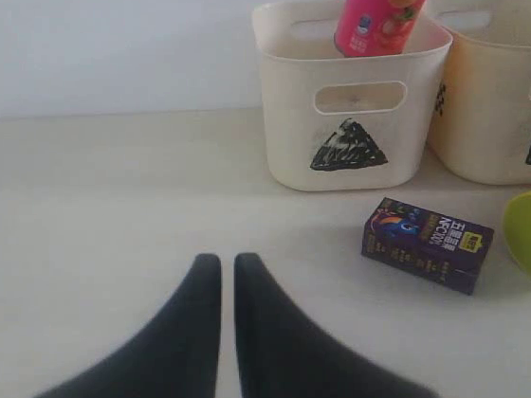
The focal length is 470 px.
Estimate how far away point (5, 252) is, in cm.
44.7
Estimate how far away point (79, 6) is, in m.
0.635
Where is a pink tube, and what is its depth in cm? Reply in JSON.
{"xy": [384, 10], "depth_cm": 41.3}
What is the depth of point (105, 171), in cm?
56.7
